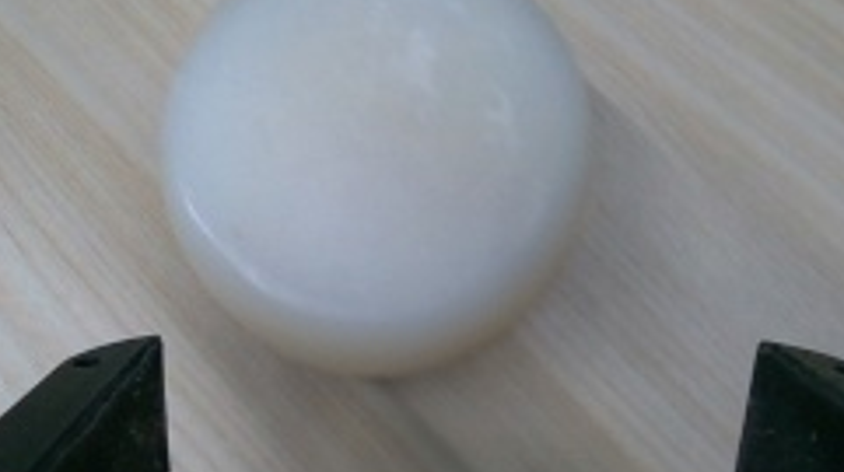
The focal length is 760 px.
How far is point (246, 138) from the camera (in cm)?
10.7
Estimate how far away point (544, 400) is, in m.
0.135
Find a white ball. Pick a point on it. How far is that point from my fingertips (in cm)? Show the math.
Where the fingertips would meet: at (437, 365), depth ~ 11.2 cm
White ball: at (376, 138), depth ~ 10.6 cm
Forward = object depth - fingertip depth = 10.6 - 11.2 = -0.6 cm
Right of the fingertips ~ -0.9 cm
Down from the fingertips ~ -3.2 cm
Straight-line distance = sqrt(forward**2 + right**2 + down**2) = sqrt((-0.6)**2 + (-0.9)**2 + (-3.2)**2) = 3.4 cm
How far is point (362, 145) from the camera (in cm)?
10.6
